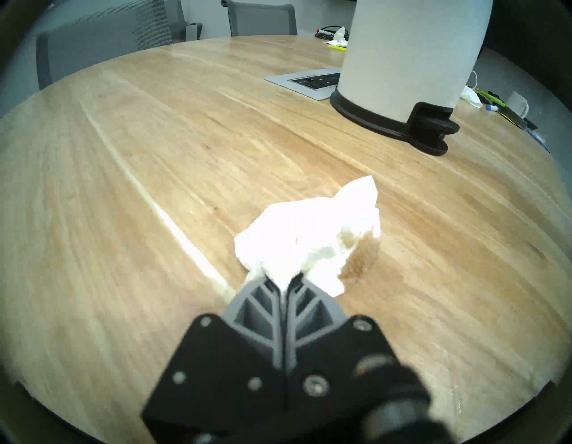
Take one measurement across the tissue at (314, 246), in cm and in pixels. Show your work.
Real size ~ 7.9 cm
Edge pixels: (245, 267), (380, 227)
Size in pixels = sqrt((380 - 245)**2 + (267 - 227)**2) = 141 px
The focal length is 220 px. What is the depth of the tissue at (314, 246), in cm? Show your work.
Depth = focal length * real size / size in pixels = 220 * 7.9 / 141 = 12.3 cm
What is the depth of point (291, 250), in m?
0.110
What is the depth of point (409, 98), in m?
0.228
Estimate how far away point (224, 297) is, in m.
0.113
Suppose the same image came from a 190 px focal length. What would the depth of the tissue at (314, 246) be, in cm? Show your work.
Depth = focal length * real size / size in pixels = 190 * 7.9 / 141 = 10.6 cm
